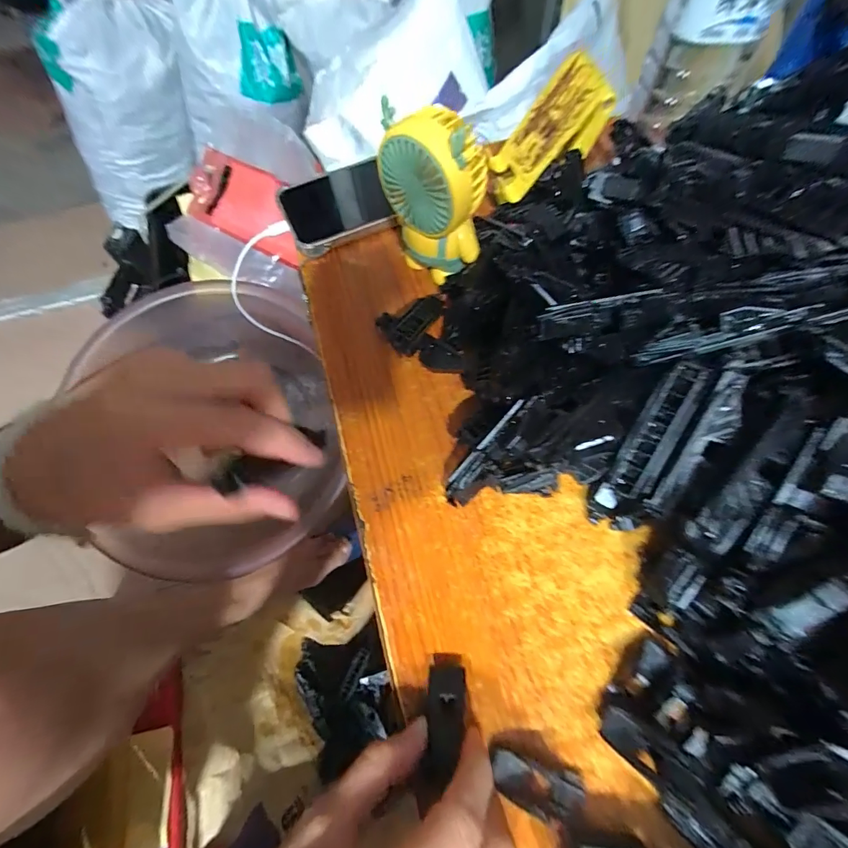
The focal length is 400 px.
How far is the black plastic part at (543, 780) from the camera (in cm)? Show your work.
Edge pixels: (491, 767), (585, 801)
Actual size ≈ 4.5 cm
Size in pixels = √((585 - 491)² + (801 - 767)²) = 100 px
Depth = focal length × actual size / size in pixels = 400 × 4.5 / 100 = 18.0 cm
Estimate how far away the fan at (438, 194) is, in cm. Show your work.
Edge pixels: (413, 112), (466, 266)
Actual size ≈ 11.2 cm
Size in pixels = √((466 - 413)² + (266 - 112)²) = 163 px
Depth = focal length × actual size / size in pixels = 400 × 11.2 / 163 = 27.5 cm
